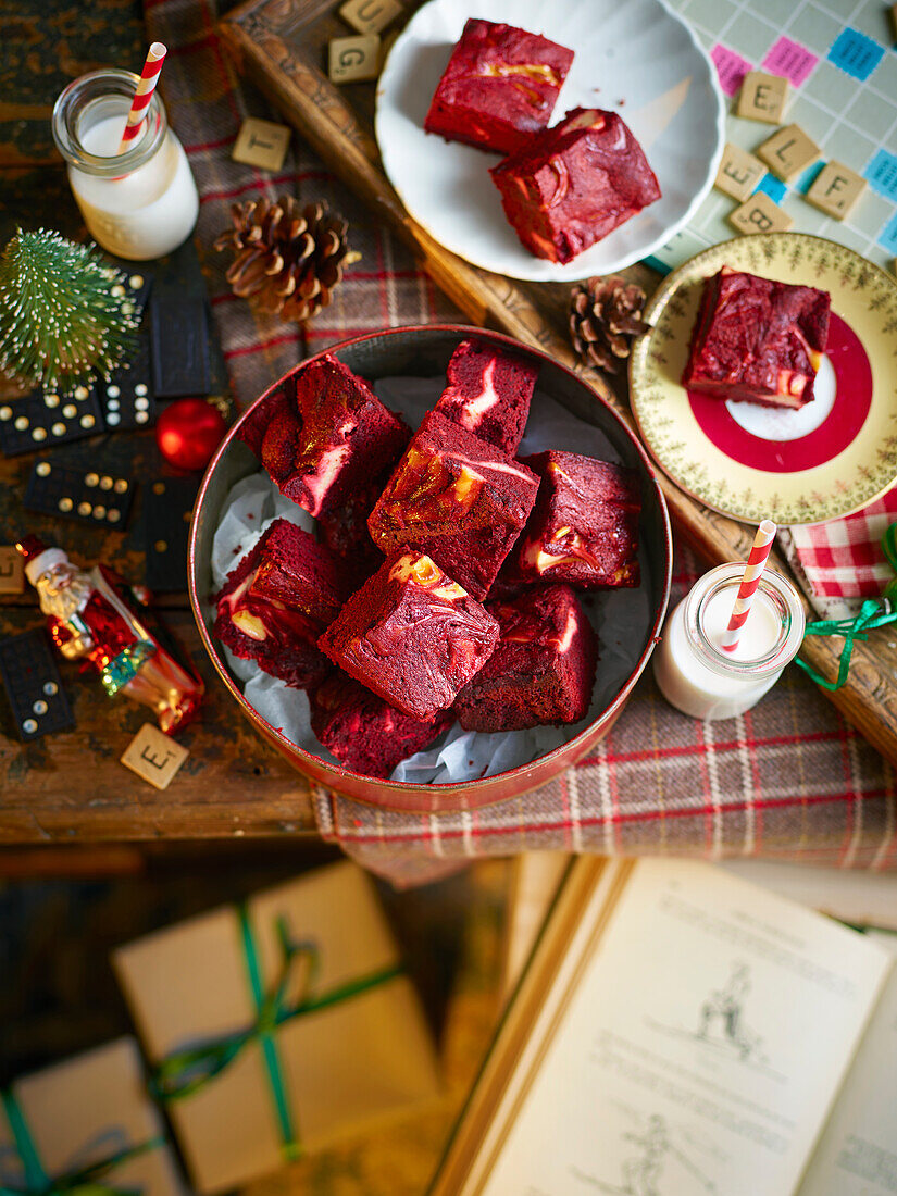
**How wide must the gripper open to fit around the pine cone near (286,254)? In cm, please. Use a full sentence.**
To grasp the pine cone near (286,254), the gripper must open about 4.8 cm.

**From this photo, how wide is the glass santa ornament near (109,634)? In cm, please. Use a full sentence.**
The estimated width of the glass santa ornament near (109,634) is 3.2 cm.

**Depth to the glass milk bottle near (127,179), please. In cm, please. Use a full sentence.**
The distance between the lens and the glass milk bottle near (127,179) is 54.0 cm.

**what is distance of the pine cone near (286,254) to the camera
In cm, please. Use a full sentence.**
From the lens, the pine cone near (286,254) is about 55.1 cm away.

**wondering how long the glass santa ornament near (109,634) is
In cm, please. Use a full sentence.**
Taking its longest dimension, the glass santa ornament near (109,634) measures about 9.6 cm.

**Tell me how wide the glass milk bottle near (127,179) is. In cm, please. Use a full sentence.**
A gripper closing on the glass milk bottle near (127,179) needs an opening of about 4.7 cm.

